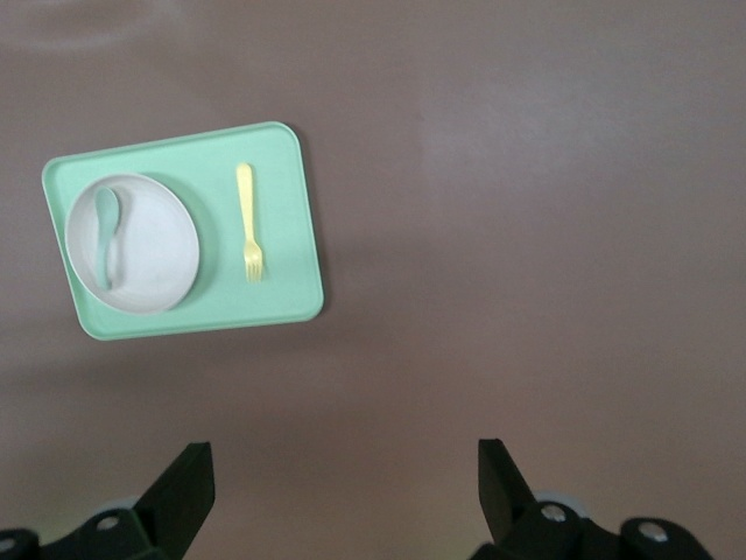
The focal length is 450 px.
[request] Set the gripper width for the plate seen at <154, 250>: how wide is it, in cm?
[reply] 19.0
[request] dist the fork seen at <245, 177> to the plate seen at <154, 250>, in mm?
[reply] 173
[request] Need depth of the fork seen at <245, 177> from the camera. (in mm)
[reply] 601
